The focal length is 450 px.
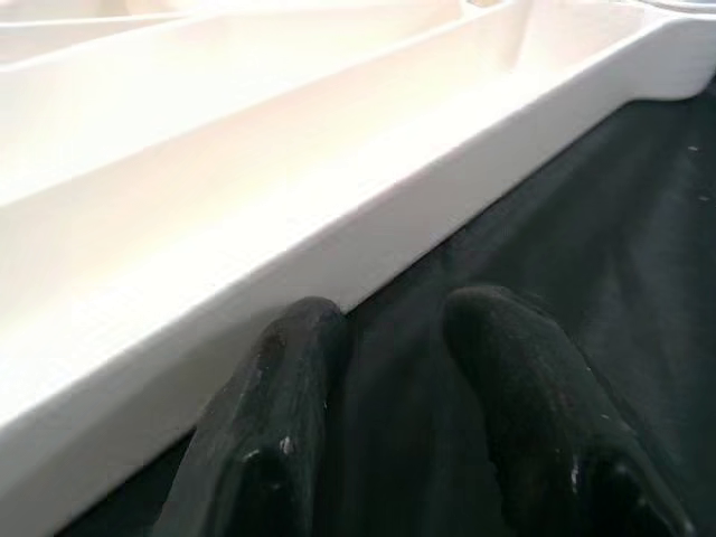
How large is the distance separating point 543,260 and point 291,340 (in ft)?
0.311

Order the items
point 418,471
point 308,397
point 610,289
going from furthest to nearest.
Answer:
point 610,289
point 418,471
point 308,397

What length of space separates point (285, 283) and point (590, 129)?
0.524 feet

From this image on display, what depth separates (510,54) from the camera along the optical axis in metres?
0.226

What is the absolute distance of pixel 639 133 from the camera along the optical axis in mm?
195

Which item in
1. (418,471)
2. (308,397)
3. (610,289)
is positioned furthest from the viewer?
(610,289)

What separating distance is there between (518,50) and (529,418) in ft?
0.719

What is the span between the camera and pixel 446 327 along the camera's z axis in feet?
0.304

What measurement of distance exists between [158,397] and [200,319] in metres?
0.017

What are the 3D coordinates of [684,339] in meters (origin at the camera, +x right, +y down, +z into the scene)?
(0.086, 0.021, 0.119)

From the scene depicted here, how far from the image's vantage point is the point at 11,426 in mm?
63

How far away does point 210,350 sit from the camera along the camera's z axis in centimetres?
8.4

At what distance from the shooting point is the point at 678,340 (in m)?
0.119

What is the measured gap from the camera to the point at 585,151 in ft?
0.605

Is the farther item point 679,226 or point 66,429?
point 679,226

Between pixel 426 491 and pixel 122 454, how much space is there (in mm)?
58

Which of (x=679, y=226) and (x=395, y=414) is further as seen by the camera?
(x=679, y=226)

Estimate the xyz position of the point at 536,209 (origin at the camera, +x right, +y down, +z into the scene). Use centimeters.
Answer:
(6.1, -1.8, 15.5)

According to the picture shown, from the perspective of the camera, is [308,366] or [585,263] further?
[585,263]

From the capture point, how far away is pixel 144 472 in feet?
0.287

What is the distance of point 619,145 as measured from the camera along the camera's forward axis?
189 mm

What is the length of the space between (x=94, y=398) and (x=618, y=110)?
22.4 cm

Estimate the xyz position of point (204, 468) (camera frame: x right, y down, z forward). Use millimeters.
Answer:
(-19, 26, 56)
